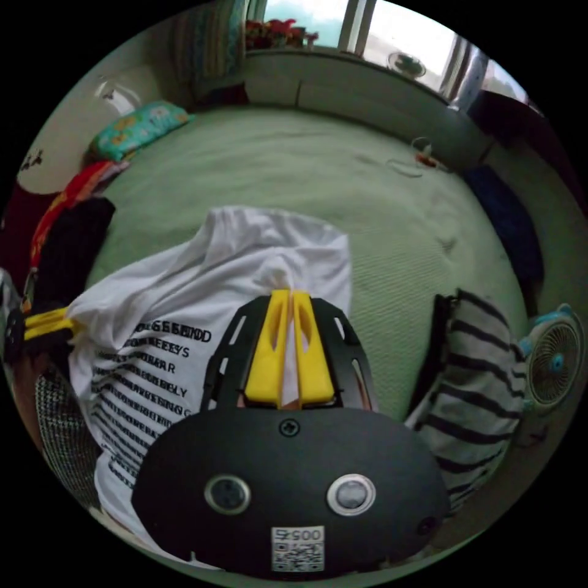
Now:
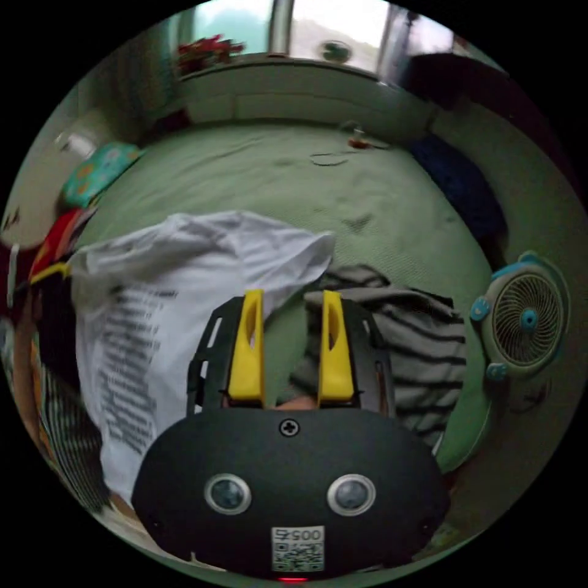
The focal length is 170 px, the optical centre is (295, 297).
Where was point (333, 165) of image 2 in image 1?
[411, 176]
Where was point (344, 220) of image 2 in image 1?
[435, 237]
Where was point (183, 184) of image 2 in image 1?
[251, 150]
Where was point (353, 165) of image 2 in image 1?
[427, 182]
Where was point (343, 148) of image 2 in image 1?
[412, 162]
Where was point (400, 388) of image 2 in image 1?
[500, 418]
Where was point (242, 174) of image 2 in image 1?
[323, 158]
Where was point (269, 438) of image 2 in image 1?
on the gripper
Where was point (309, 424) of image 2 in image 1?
on the gripper
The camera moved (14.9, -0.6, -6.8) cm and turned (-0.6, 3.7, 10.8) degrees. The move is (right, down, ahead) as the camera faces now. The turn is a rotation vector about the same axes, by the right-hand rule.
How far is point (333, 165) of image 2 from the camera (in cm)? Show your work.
In image 1: (411, 176)
Lens distortion: too large to triangulate
Depth ≈ 50.0 cm
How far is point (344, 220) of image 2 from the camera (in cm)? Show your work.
In image 1: (435, 237)
Lens distortion: too large to triangulate
Depth ≈ 38.2 cm
